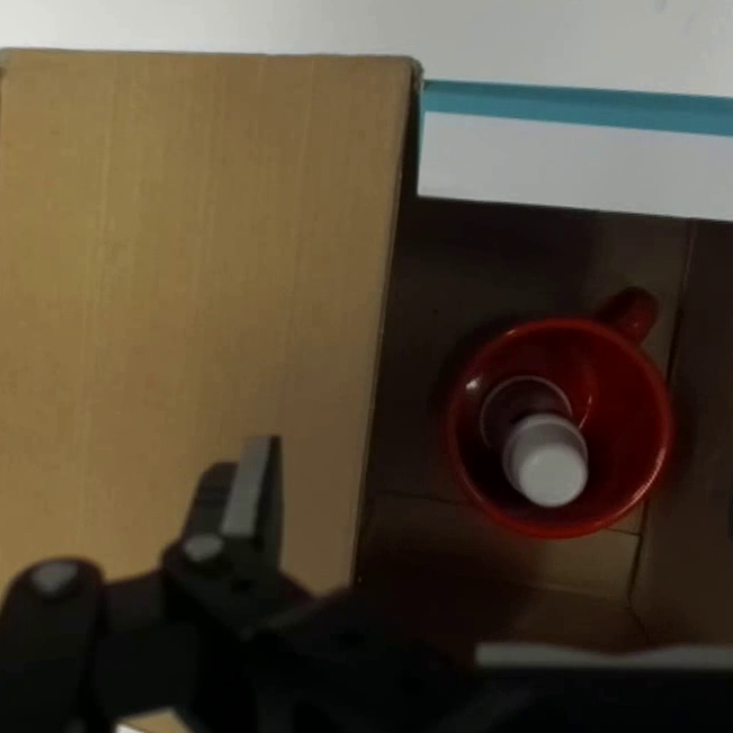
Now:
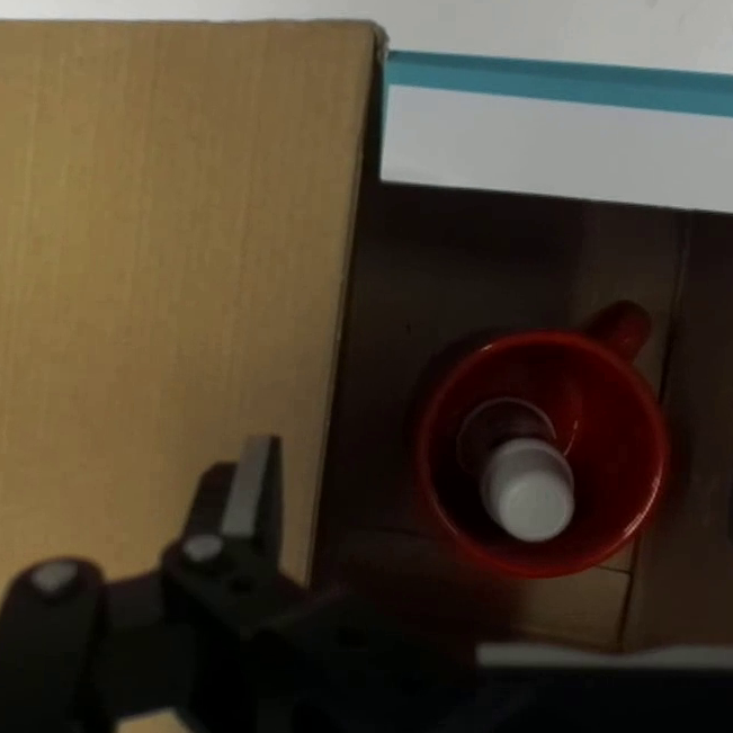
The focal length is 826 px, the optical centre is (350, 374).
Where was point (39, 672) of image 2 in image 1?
on the gripper
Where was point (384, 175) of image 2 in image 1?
[421, 190]
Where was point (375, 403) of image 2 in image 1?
[405, 381]
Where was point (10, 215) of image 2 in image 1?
[89, 224]
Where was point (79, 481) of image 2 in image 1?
[153, 457]
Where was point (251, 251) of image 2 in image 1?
[304, 257]
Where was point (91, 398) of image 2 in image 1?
[163, 384]
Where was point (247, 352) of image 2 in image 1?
[300, 345]
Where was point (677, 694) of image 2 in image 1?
on the gripper
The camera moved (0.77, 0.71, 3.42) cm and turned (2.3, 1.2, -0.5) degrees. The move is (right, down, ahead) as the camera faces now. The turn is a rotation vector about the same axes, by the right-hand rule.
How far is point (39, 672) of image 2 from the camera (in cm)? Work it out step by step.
Match in image 1: it moves with the camera, so can't triangulate
Depth by eye ≈ 9.2 cm
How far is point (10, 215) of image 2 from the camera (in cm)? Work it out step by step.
Match in image 1: (89, 224)
Lens distortion: small
Without the rotation = (89, 224) rotated by (-2.3, -1.2, 0.5) degrees = (73, 255)
Disparity in x = 73 - 10 = 63 px
Pixels from centre = 73 - 350 = -277 px
Depth = (focal length · move right - pixels from centre · move ahead) / disparity = (826 · 0.77 - (-277) · 3.42) / 63 = (636.02 - (-947.34)) / 63 = 1583.36 / 63 = 25.1 cm
